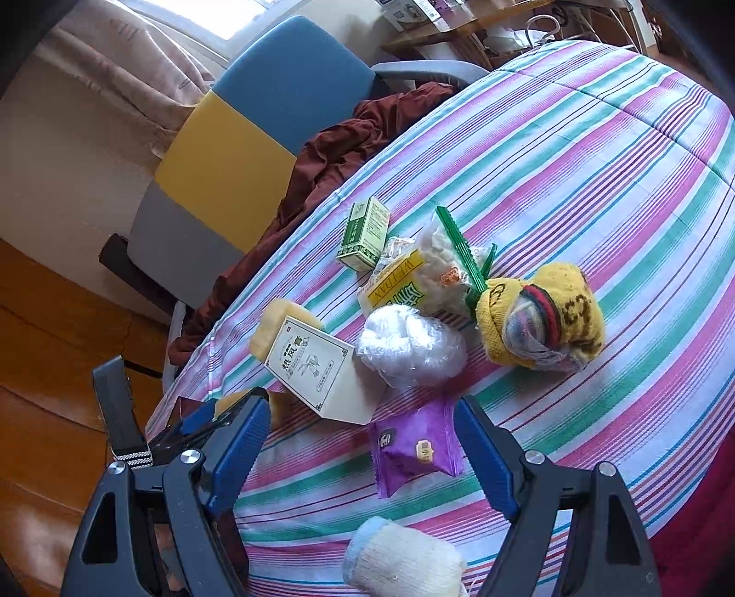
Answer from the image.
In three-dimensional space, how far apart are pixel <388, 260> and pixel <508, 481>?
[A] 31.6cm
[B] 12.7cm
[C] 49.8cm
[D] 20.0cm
D
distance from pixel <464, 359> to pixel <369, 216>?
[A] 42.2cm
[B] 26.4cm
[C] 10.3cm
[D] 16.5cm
D
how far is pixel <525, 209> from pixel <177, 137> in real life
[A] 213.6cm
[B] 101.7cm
B
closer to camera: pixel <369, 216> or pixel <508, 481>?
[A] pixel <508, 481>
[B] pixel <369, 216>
A
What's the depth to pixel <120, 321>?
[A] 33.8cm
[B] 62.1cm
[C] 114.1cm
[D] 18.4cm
C
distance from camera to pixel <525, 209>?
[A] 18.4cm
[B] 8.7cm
A
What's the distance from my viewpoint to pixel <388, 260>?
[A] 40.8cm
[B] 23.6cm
B
